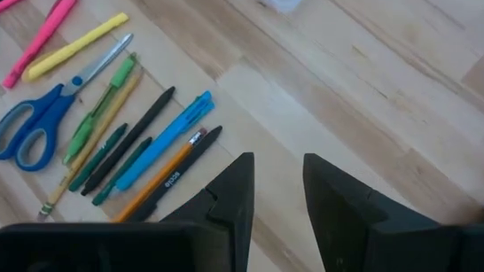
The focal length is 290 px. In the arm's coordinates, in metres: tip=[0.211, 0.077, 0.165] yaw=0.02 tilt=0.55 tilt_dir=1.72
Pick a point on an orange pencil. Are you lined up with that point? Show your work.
Orange pencil: at (183, 152)
Going straight down, the gripper lands at: (276, 167)
Error right in the image ≈ -0.096 m
Error up in the image ≈ 0.015 m
Image right, in the arm's axes = (cos(yaw), sin(yaw)) = (cos(0.02), sin(0.02)) = (1.000, 0.020)
Image up, in the arm's axes = (-sin(yaw), cos(yaw)) = (-0.020, 1.000)
Move = error right · image right + error up · image up = -0.096 · (1.000, 0.020) + 0.015 · (-0.020, 1.000) = (-0.096, 0.013) m
New position = tip + move = (0.211, 0.077) + (-0.096, 0.013) = (0.115, 0.090) m
Distance to move = √((-0.096)² + 0.013²) = 0.097 m
Lined up (within 0.02 m)? 0.097 ≥ 0.02, so no
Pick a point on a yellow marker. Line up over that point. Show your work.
Yellow marker: at (49, 60)
Going straight down, the gripper lands at: (276, 167)
Error right in the image ≈ -0.258 m
Error up in the image ≈ 0.119 m
Image right, in the arm's axes = (cos(yaw), sin(yaw)) = (cos(0.02), sin(0.02)) = (1.000, 0.020)
Image up, in the arm's axes = (-sin(yaw), cos(yaw)) = (-0.020, 1.000)
Move = error right · image right + error up · image up = -0.258 · (1.000, 0.020) + 0.119 · (-0.020, 1.000) = (-0.260, 0.114) m
New position = tip + move = (0.211, 0.077) + (-0.260, 0.114) = (-0.049, 0.191) m
Distance to move = √((-0.260)² + 0.114²) = 0.284 m
Lined up already (within 0.02 m)? 0.284 ≥ 0.02, so no
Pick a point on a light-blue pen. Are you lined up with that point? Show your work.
Light-blue pen: at (200, 107)
Going straight down, the gripper lands at: (276, 167)
Error right in the image ≈ -0.079 m
Error up in the image ≈ 0.062 m
Image right, in the arm's axes = (cos(yaw), sin(yaw)) = (cos(0.02), sin(0.02)) = (1.000, 0.020)
Image up, in the arm's axes = (-sin(yaw), cos(yaw)) = (-0.020, 1.000)
Move = error right · image right + error up · image up = -0.079 · (1.000, 0.020) + 0.062 · (-0.020, 1.000) = (-0.080, 0.060) m
New position = tip + move = (0.211, 0.077) + (-0.080, 0.060) = (0.131, 0.137) m
Distance to move = √((-0.080)² + 0.060²) = 0.100 m
Lined up (within 0.02 m)? 0.100 ≥ 0.02, so no
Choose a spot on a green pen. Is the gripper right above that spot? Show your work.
Green pen: at (118, 134)
Going straight down, the gripper lands at: (276, 167)
Error right in the image ≈ -0.168 m
Error up in the image ≈ 0.034 m
Image right, in the arm's axes = (cos(yaw), sin(yaw)) = (cos(0.02), sin(0.02)) = (1.000, 0.020)
Image up, in the arm's axes = (-sin(yaw), cos(yaw)) = (-0.020, 1.000)
Move = error right · image right + error up · image up = -0.168 · (1.000, 0.020) + 0.034 · (-0.020, 1.000) = (-0.169, 0.031) m
New position = tip + move = (0.211, 0.077) + (-0.169, 0.031) = (0.042, 0.108) m
Distance to move = √((-0.169)² + 0.031²) = 0.172 m
Lined up (within 0.02 m)? 0.172 ≥ 0.02, so no
